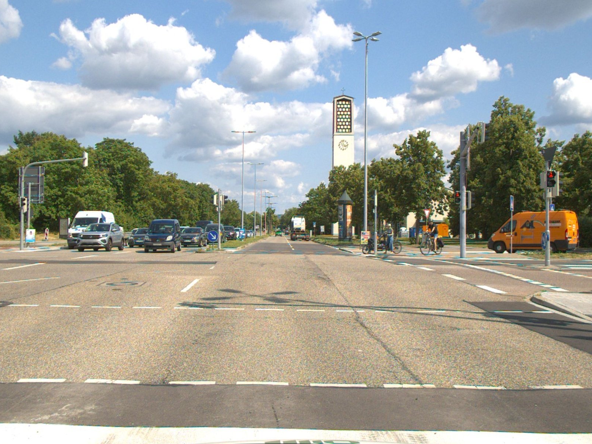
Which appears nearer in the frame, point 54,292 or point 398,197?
point 54,292

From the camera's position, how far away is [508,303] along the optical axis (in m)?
11.4

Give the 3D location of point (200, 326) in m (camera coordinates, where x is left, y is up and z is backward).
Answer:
(1.37, -1.42, -8.54)

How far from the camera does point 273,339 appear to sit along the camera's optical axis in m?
7.73

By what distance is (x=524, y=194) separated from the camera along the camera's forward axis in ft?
175

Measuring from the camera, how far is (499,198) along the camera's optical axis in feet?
181

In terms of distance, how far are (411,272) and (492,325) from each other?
8.87 meters

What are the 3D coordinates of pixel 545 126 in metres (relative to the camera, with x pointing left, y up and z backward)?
(-23.73, 8.61, -57.36)

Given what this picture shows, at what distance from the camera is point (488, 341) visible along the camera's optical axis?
776 cm

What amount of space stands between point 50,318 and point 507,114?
55.3 metres

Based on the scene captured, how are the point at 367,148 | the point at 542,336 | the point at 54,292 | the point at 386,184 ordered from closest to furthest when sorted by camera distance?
the point at 542,336, the point at 54,292, the point at 367,148, the point at 386,184

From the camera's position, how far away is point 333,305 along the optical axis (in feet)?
36.5

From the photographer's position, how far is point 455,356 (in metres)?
6.89

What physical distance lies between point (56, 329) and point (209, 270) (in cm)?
976

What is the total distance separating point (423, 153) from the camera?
53327 millimetres

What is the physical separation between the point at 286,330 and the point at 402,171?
47596 millimetres

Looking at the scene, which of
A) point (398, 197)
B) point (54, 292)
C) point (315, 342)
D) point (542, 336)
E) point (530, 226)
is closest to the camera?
point (315, 342)

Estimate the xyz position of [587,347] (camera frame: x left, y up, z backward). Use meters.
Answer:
(-3.62, -1.49, -7.53)

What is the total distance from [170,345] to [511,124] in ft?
181

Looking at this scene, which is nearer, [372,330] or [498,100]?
[372,330]

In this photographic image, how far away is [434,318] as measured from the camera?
374 inches

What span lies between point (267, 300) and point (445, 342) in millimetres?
4309
